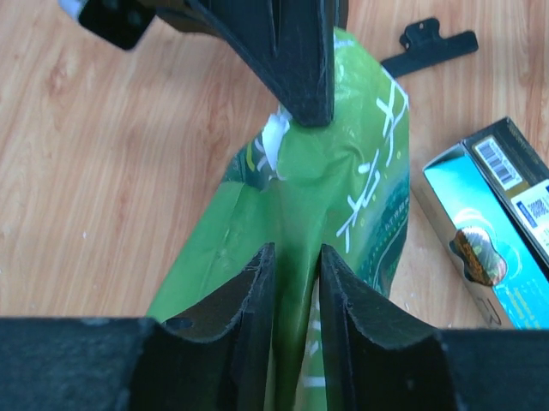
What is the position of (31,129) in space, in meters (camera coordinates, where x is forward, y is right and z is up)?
(0.401, -0.252, 0.079)

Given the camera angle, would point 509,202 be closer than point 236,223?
No

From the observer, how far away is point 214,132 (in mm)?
374

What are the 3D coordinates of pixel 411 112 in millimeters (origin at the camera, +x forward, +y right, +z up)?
(353, 134, 91)

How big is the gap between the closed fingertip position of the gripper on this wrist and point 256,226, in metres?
0.024

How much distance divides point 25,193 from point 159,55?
196 mm

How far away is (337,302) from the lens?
0.088m

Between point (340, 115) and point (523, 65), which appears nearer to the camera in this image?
point (340, 115)

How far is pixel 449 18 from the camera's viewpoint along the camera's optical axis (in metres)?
0.372

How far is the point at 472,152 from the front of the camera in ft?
0.968

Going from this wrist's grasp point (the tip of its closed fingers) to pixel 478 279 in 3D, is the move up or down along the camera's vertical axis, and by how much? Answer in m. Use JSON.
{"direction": "down", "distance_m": 0.041}

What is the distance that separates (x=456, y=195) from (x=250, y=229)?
19.5 centimetres

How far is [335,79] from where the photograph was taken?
0.506ft

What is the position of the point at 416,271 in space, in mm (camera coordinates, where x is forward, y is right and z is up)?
(319, 125, -58)

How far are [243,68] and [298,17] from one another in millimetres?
248

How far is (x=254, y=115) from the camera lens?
0.373 m

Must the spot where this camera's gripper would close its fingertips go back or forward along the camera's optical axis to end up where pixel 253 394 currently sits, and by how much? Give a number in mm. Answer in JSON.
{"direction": "back", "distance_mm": 73}

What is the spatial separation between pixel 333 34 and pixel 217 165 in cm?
23.2

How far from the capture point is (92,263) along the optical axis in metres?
0.358

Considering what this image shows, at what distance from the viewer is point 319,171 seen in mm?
148

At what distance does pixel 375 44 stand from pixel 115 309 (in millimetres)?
362

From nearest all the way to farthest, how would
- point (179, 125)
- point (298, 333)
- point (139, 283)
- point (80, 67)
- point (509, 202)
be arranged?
point (298, 333), point (509, 202), point (139, 283), point (179, 125), point (80, 67)

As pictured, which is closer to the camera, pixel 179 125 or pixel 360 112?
pixel 360 112

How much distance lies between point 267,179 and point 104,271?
259 mm

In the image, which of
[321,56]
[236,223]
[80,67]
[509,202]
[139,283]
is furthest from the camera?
[80,67]

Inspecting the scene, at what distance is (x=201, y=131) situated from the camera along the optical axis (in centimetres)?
37.7

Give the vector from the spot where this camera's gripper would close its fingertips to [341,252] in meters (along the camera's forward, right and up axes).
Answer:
(0.003, 0.019, 0.000)
